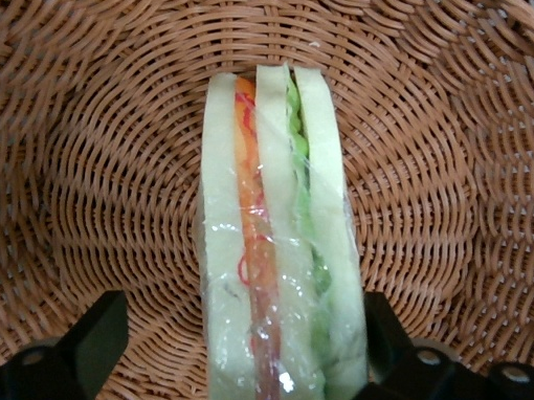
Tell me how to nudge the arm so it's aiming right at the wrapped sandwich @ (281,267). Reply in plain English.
Aligning the claw with the wrapped sandwich @ (281,267) in the tool frame takes 1.3 centimetres right and 2.9 centimetres up.
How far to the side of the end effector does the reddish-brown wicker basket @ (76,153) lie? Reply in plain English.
I need to move sideways to line up with the reddish-brown wicker basket @ (76,153), and the move is 8.5 centimetres left.
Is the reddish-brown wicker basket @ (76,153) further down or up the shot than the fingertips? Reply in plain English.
In the shot, the reddish-brown wicker basket @ (76,153) appears further up.
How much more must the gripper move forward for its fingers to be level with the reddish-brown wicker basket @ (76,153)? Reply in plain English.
The fingertips would draw even with the reddish-brown wicker basket @ (76,153) after a forward move of 4.2 centimetres.
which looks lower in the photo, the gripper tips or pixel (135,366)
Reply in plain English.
Pixel (135,366) is lower in the photo.
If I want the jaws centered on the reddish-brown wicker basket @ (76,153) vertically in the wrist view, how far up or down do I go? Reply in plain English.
Viewed through the wrist-mounted camera, the reddish-brown wicker basket @ (76,153) is displaced vertically from the gripper's boresight by 5.4 centimetres up.
